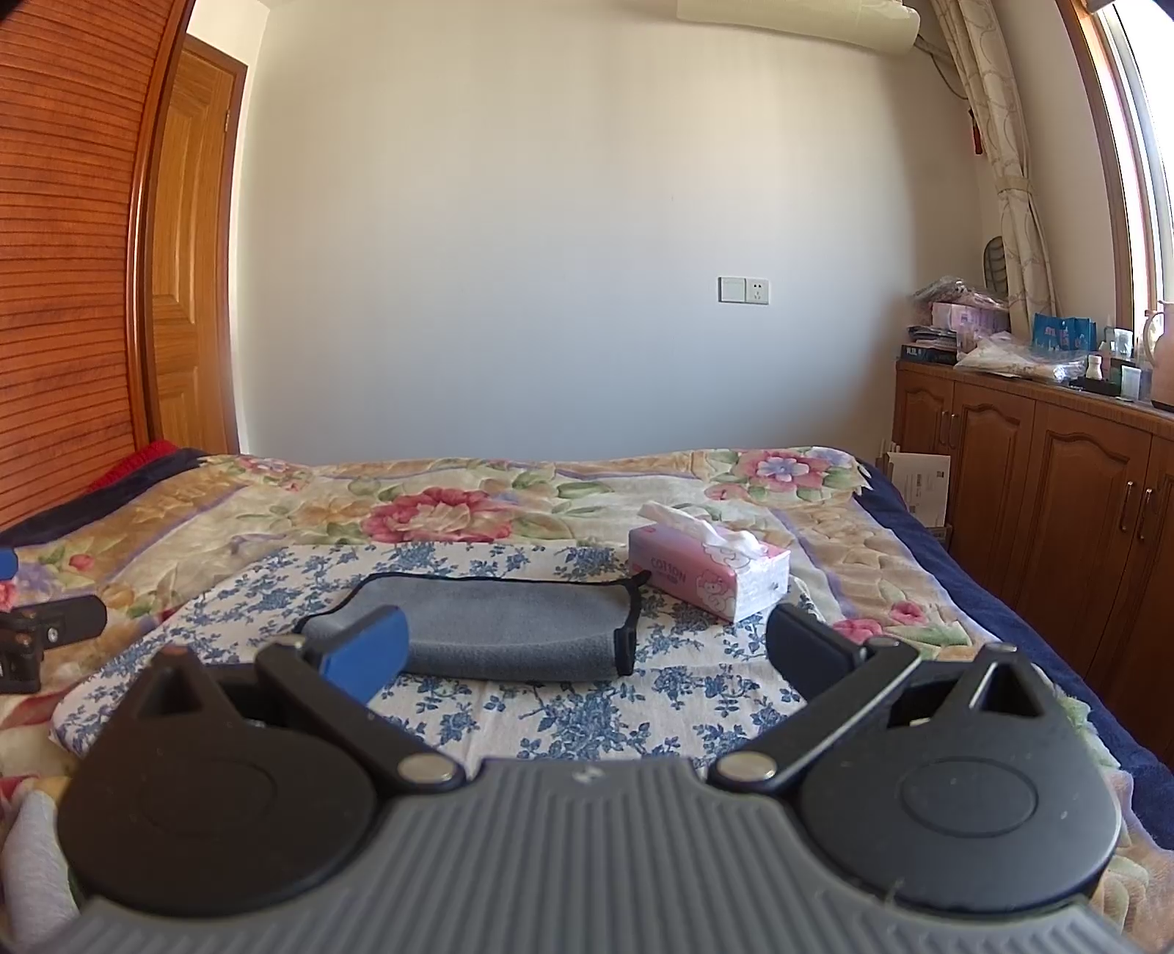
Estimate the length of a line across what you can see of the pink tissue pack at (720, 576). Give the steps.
Physical size ≈ 17.7 cm
Edge pixels: (629, 560), (787, 589)
Apparent size = sqrt((787 - 629)^2 + (589 - 560)^2) = 161 px
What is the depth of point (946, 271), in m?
1.615
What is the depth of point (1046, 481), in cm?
93.2
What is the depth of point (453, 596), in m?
0.542
